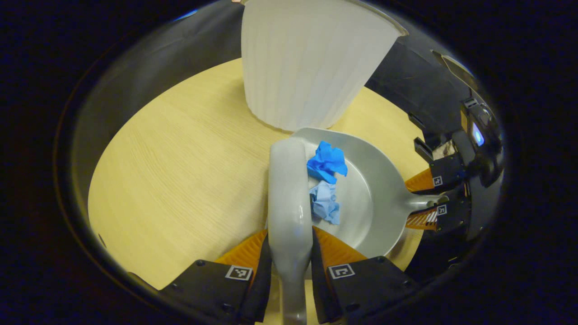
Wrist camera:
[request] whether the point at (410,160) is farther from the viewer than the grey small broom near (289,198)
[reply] Yes.
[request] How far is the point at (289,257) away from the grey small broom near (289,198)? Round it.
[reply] Just about 6 centimeters.
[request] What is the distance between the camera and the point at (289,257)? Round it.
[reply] Its depth is about 9 centimeters.
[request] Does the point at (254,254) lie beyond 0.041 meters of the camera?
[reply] Yes.
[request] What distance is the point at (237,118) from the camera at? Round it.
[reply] Roughly 23 centimeters.
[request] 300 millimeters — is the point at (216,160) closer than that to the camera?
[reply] Yes.
